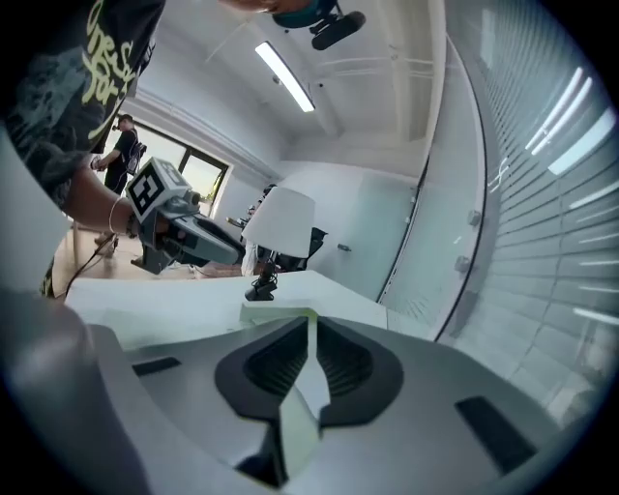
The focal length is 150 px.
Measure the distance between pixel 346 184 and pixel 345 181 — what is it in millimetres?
68

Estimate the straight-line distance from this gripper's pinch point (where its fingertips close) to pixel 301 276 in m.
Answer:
0.73

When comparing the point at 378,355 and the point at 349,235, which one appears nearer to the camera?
the point at 378,355

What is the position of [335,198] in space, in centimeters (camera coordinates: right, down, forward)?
(44.0, -79.9, 250.9)

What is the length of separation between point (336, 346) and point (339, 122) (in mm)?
3523

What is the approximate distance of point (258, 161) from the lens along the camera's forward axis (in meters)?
2.65

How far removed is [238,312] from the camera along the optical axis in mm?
347

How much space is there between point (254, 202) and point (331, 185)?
1759 millimetres

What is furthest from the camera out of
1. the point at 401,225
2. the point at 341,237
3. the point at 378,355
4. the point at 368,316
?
the point at 341,237

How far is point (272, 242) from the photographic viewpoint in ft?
1.24

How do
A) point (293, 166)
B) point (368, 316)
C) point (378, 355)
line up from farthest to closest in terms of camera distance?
point (293, 166) → point (368, 316) → point (378, 355)

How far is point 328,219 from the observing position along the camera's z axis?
8.240 feet

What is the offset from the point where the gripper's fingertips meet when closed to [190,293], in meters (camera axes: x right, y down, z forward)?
(-0.314, 0.081, 0.207)

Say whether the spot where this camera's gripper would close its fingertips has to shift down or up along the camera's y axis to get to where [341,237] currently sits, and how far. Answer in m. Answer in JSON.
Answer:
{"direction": "up", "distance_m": 0.154}

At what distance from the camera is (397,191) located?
2012 millimetres

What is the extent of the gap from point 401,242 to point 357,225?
716 millimetres

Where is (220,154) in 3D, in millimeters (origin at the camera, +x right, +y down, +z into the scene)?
(-1627, -1611, 2136)

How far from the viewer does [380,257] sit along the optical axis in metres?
2.00

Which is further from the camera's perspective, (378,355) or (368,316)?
(368,316)

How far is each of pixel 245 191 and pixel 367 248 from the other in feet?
8.70

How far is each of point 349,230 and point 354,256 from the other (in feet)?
1.41

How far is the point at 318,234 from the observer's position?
6.608ft

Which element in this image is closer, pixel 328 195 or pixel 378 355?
pixel 378 355

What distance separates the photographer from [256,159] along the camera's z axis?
101.96 inches

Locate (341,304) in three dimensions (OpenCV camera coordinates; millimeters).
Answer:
(158, 305, 691)

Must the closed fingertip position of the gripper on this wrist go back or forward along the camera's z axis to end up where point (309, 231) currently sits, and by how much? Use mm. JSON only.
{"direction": "forward", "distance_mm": 302}

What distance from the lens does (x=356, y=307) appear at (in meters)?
0.71
